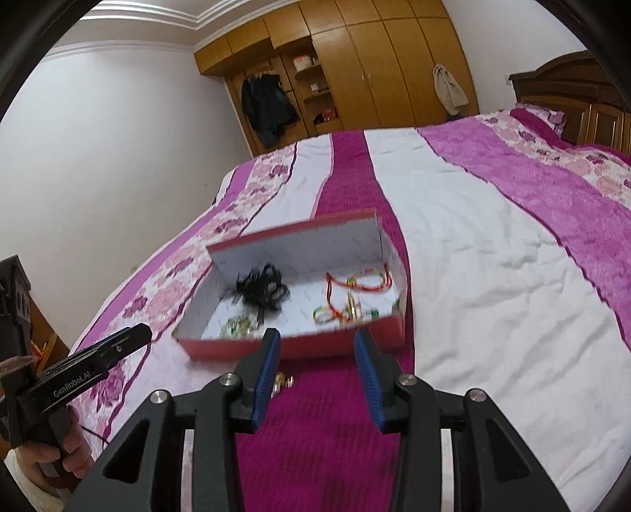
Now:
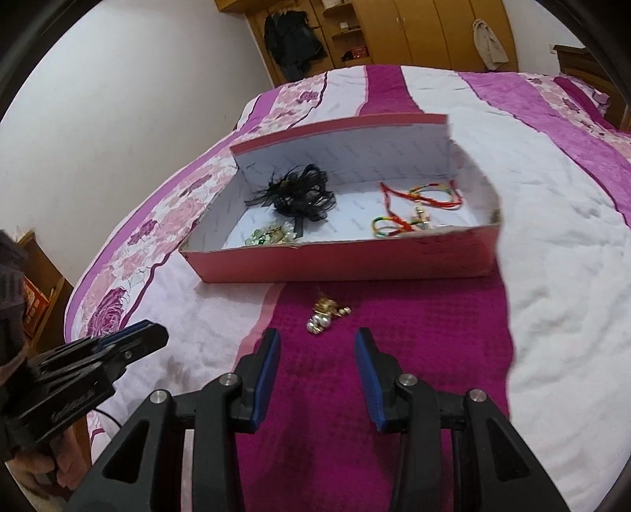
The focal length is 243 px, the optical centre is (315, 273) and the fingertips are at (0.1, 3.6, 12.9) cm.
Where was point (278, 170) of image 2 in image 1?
[243, 269]
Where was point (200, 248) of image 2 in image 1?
[187, 333]
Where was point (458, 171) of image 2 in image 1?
[388, 257]
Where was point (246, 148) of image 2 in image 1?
[218, 248]
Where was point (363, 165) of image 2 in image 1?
[312, 259]
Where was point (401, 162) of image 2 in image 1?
[343, 253]
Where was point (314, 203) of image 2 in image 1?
[272, 296]
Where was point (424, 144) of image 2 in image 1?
[360, 237]
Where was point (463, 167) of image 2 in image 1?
[390, 255]
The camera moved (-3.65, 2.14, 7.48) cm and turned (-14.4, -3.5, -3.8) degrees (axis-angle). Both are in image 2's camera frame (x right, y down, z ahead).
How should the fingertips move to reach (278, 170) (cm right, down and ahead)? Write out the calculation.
Same point in image 1: (243, 269)
Lens distortion: too large to triangulate
Estimated depth: about 29.2 cm
Right of the camera: about -4.8 cm
Down from the camera: about -13.4 cm
From the fingertips = (right, down, depth) - fingertips = (-4.8, -13.4, 29.2) - (0.1, 3.6, 12.9) = (-4.9, -17.0, 16.3) cm
Is that point where the fingertips would close? no
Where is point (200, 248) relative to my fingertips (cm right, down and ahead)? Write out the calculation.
Same point in image 1: (187, 333)
Lens distortion: too large to triangulate
Estimated depth: about 23.1 cm
Right of the camera: about -12.0 cm
Down from the camera: about -2.6 cm
From the fingertips = (right, down, depth) - fingertips = (-12.0, -2.6, 23.1) - (0.1, 3.6, 12.9) = (-12.1, -6.2, 10.2) cm
Is that point where the fingertips would close? no
